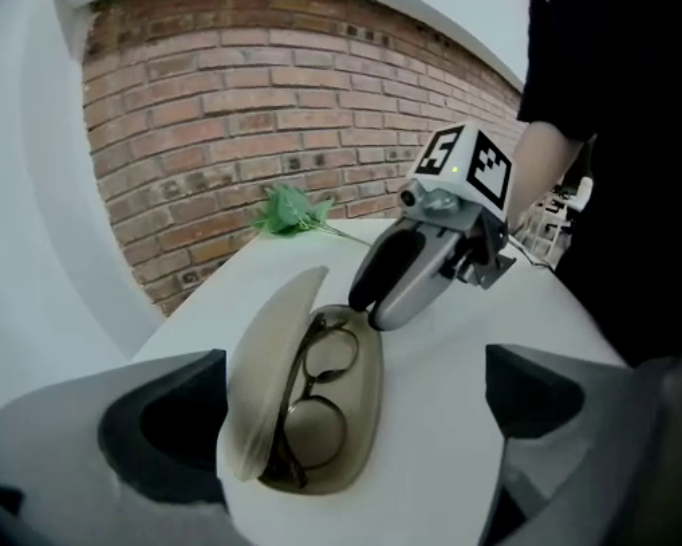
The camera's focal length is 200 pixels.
- whats closer to the camera the spot at pixel (420,223) or the spot at pixel (244,230)
- the spot at pixel (420,223)
- Estimate the distance between the camera and the spot at pixel (440,227). In mm, please.
- 158 mm
- I want the one farther from the camera, the spot at pixel (291,227) or the spot at pixel (416,209).
- the spot at pixel (291,227)
- How far off is the spot at pixel (402,409) from whoever took this picture in mm?
- 147 mm
